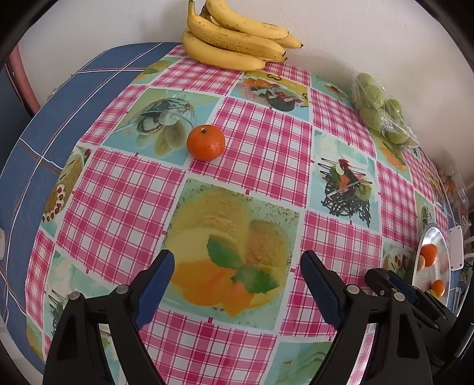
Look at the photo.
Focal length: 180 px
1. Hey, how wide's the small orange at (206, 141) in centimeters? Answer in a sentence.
For the small orange at (206, 141), the width is 3.6 centimeters.
